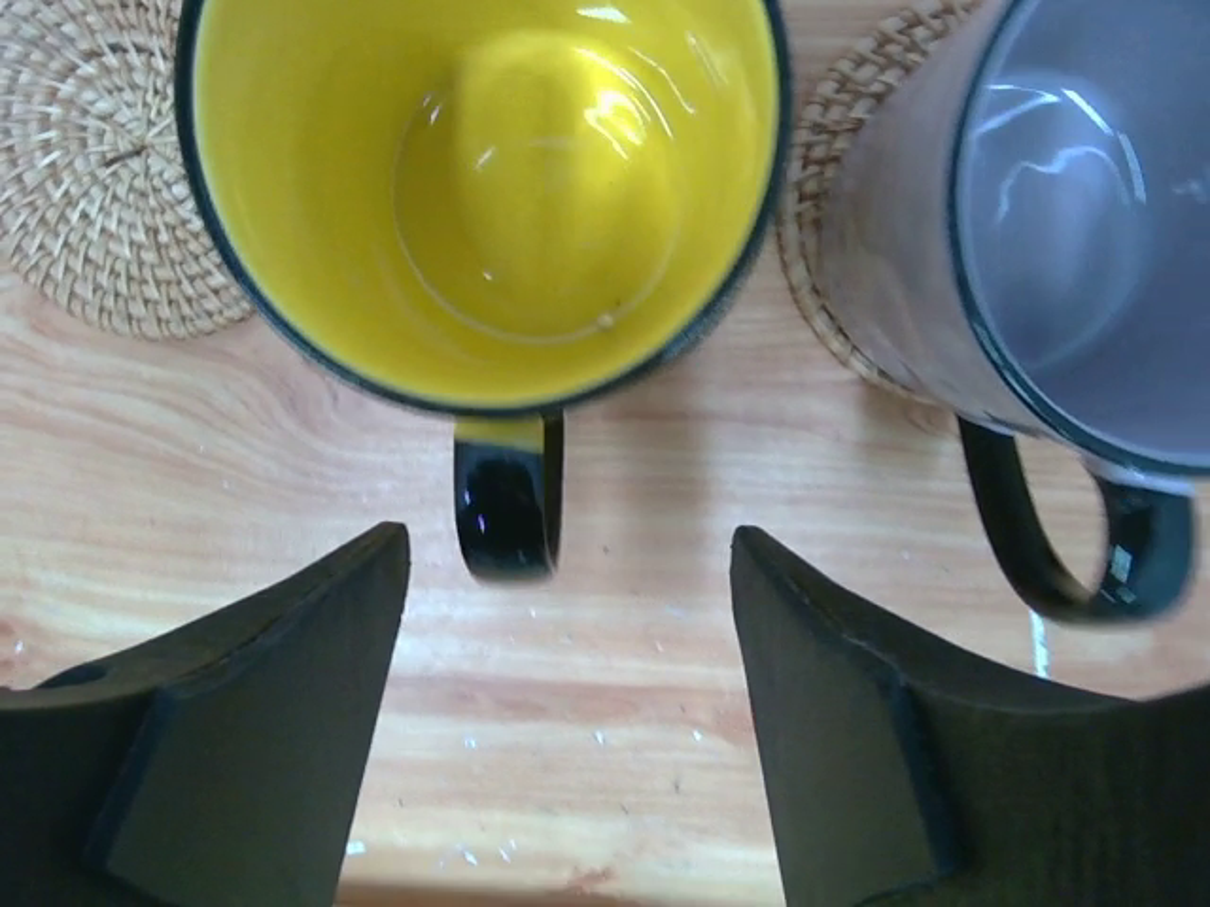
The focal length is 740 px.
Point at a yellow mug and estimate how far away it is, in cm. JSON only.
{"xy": [494, 206], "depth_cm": 17.9}
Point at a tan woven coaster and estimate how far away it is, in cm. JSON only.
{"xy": [103, 227], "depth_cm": 19.4}
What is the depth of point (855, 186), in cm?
15.8
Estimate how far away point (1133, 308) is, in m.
0.176
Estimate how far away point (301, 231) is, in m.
0.123
